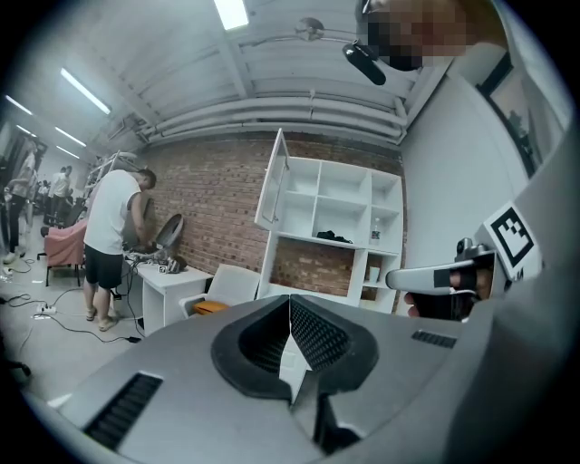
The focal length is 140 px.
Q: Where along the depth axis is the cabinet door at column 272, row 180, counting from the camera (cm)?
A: 80.2 centimeters
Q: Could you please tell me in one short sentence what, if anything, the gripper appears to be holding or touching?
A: There is a small, pale, pointed piece between the gripper's dark jaws, though it's unclear what it is.
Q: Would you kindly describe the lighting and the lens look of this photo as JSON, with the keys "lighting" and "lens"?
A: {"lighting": "indoor, with bright ceiling lights", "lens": "wide fisheye with dark corners"}
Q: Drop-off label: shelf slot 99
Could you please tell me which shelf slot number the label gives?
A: Slot 99
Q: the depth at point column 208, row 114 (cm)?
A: 129.6 centimeters
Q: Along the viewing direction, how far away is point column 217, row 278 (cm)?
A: 117.0 centimeters
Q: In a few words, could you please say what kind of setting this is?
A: An indoor workspace with a brick wall
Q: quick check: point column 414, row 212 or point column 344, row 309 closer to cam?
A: Point column 344, row 309
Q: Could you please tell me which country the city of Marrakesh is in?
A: Morocco
